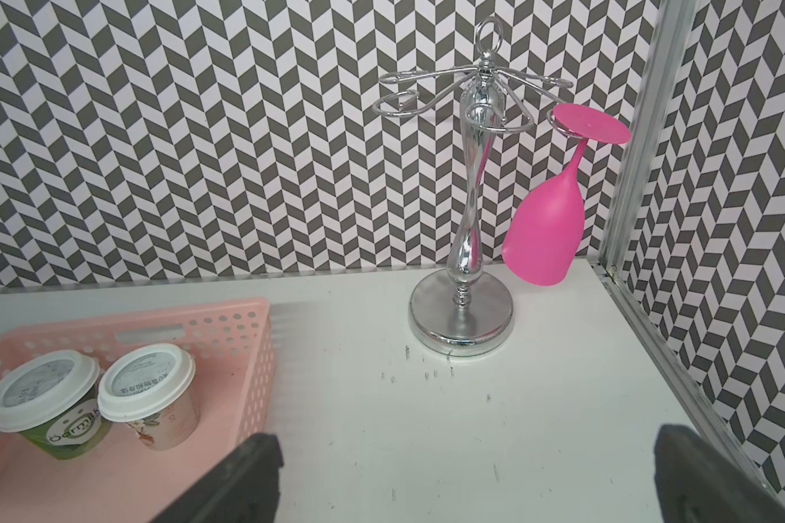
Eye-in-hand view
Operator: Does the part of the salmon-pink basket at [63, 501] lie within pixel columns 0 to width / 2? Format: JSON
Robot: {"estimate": "yes"}
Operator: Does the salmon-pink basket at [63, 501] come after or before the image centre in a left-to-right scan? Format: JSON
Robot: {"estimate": "before"}
